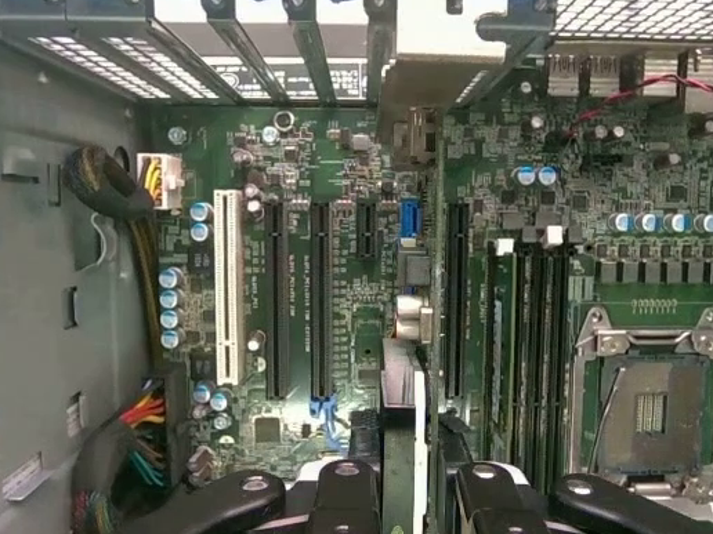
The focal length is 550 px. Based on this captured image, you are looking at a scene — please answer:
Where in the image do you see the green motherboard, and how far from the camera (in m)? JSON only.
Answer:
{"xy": [300, 185], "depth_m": 0.248}

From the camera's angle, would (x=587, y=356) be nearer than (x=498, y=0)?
No

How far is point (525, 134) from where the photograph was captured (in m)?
0.24

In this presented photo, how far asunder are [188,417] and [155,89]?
0.14m

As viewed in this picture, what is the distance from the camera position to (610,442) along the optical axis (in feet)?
0.84

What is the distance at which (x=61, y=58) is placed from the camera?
170mm

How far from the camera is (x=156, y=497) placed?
0.23 m

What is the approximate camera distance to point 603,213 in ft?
0.81

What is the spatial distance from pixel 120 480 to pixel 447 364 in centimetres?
14.2

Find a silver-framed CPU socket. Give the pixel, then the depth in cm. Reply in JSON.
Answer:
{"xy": [658, 410], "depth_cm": 25.3}

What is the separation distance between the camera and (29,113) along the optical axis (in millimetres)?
169

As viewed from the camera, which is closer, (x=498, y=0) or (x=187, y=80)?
(x=498, y=0)

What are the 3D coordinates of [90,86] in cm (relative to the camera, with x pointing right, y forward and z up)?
(-9.7, 20.1, 6.6)

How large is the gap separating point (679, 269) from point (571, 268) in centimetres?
4.9

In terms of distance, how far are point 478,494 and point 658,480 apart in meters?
0.21

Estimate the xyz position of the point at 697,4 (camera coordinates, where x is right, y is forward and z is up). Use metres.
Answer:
(0.109, 0.167, 0.084)

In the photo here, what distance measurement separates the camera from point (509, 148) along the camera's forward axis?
0.24 m

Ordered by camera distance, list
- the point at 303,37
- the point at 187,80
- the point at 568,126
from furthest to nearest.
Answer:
the point at 568,126
the point at 187,80
the point at 303,37

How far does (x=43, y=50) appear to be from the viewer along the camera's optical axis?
16.0cm
